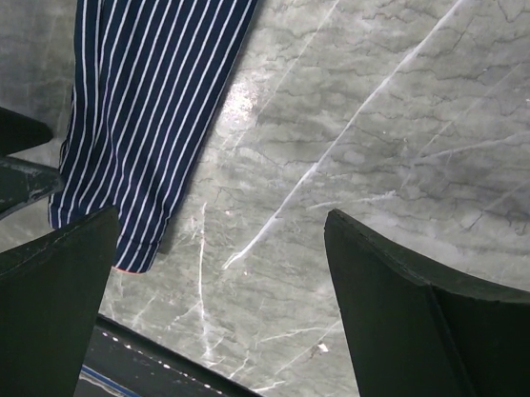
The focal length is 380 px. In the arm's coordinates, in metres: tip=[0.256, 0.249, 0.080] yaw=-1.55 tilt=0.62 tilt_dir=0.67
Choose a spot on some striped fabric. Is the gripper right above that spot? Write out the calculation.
Striped fabric: at (164, 9)
Going straight down, the gripper lands at: (272, 160)
Gap right in the image ≈ -0.058 m
Gap up in the image ≈ 0.077 m
Image right, in the arm's axes = (cos(yaw), sin(yaw)) = (cos(-1.55), sin(-1.55)) = (0.021, -1.000)
Image up, in the arm's axes = (-sin(yaw), cos(yaw)) = (1.000, 0.021)
Move = gap right · image right + gap up · image up = -0.058 · (0.021, -1.000) + 0.077 · (1.000, 0.021) = (0.076, 0.060) m
Target = tip + move = (0.256, 0.249) + (0.076, 0.060) = (0.332, 0.309) m
Distance to move = √(0.076² + 0.060²) = 0.097 m
Lined up (within 0.02 m)? 0.097 ≥ 0.02, so no
